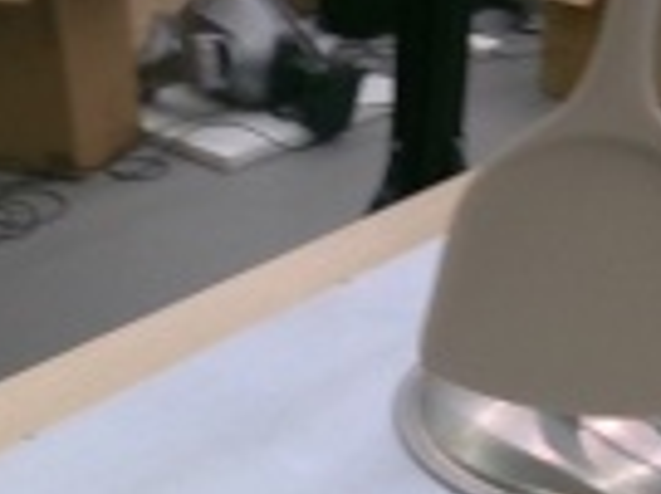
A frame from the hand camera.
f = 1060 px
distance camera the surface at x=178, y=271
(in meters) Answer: The depth at the surface at x=178, y=271 is 1.93 meters.
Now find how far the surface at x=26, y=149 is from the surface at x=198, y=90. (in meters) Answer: A straight line from the surface at x=198, y=90 to the surface at x=26, y=149 would be 0.48 meters long.
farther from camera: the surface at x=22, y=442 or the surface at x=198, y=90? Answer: Comparing how far the surface at x=22, y=442 and the surface at x=198, y=90 are from the camera, the farther is the surface at x=198, y=90.
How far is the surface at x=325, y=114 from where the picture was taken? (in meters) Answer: In this image, the depth of the surface at x=325, y=114 is roughly 2.49 meters.
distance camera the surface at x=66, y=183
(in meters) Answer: The camera is separated from the surface at x=66, y=183 by 2.29 meters.
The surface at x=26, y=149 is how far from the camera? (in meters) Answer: Looking through the camera, the surface at x=26, y=149 is about 2.31 meters away.
